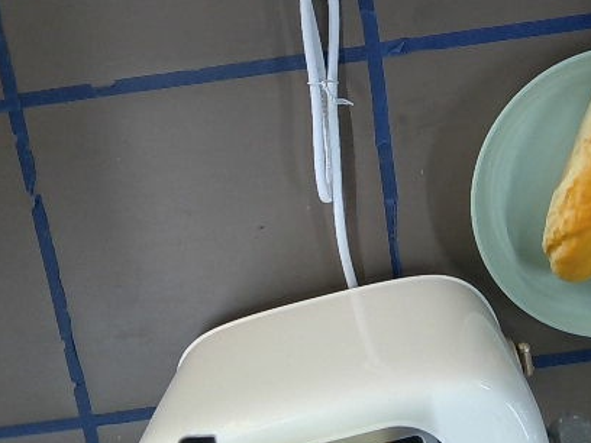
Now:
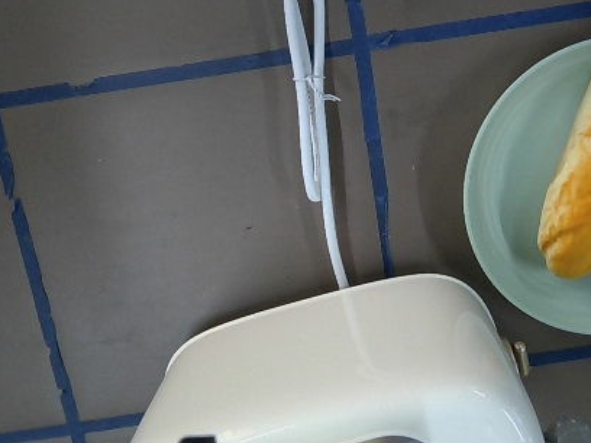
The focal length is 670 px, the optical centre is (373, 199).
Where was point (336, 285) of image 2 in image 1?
[345, 285]
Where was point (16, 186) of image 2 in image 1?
[37, 183]
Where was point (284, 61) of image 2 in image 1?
[299, 66]
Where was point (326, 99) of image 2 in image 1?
[339, 103]
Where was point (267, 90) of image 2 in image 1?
[282, 94]
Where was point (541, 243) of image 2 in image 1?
[545, 247]
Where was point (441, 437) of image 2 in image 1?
[447, 429]
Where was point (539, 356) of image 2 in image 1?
[542, 358]
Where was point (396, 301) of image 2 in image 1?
[403, 300]
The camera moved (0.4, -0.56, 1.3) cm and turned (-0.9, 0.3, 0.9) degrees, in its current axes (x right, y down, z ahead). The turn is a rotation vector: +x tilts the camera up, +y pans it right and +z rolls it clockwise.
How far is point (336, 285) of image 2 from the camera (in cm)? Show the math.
Same point in image 1: (345, 285)
Lens distortion: small
Without the rotation = (345, 285) rotated by (0.9, -0.3, -0.9) degrees = (343, 275)
Shift in y = 275 - 285 = -10 px
Pixels from centre = 275 - 199 = 76 px
Depth = (focal length * move down - pixels from centre * move ahead) / shift = (670 * (-0.56) - 76 * 1.3) / (-10) = (-375.2 - 98.8) / (-10) = -474 / (-10) = 47.4 cm
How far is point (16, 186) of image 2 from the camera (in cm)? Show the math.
Same point in image 1: (37, 183)
Lens distortion: small
Without the rotation = (37, 183) rotated by (0.9, -0.3, -0.9) degrees = (32, 178)
Shift in x = 32 - 16 = 16 px
Pixels from centre = 32 - 373 = -341 px
Depth = (focal length * move right - pixels from centre * move ahead) / shift = (670 * 0.4 - (-341) * 1.3) / 16 = (268 - (-443.3)) / 16 = 711.3 / 16 = 44.5 cm
